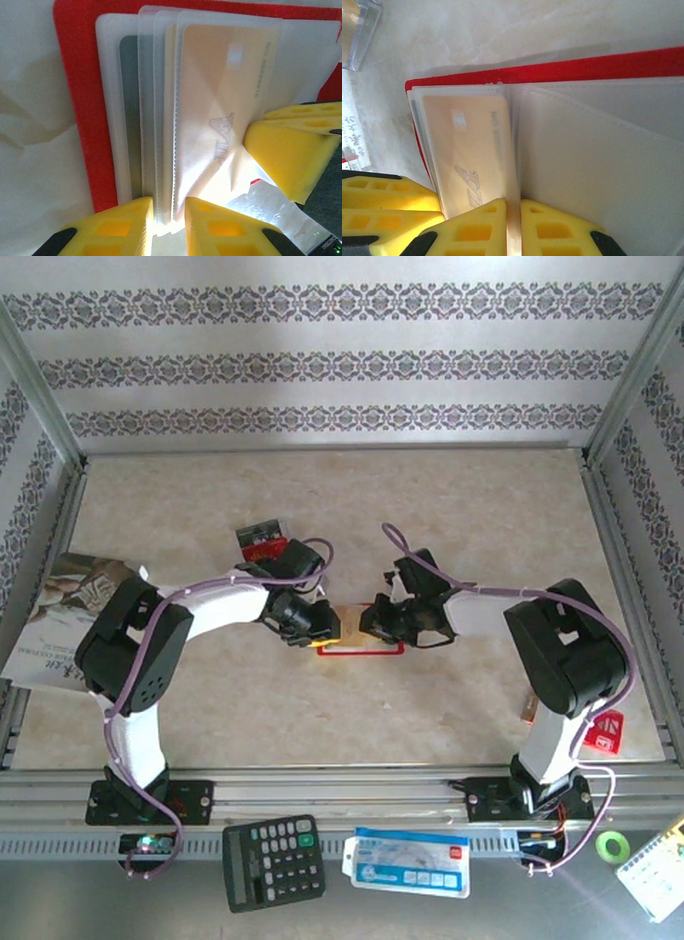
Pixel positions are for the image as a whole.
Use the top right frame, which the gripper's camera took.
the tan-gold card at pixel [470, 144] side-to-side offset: 2 centimeters to the left
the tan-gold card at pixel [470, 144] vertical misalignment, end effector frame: 3 centimeters up
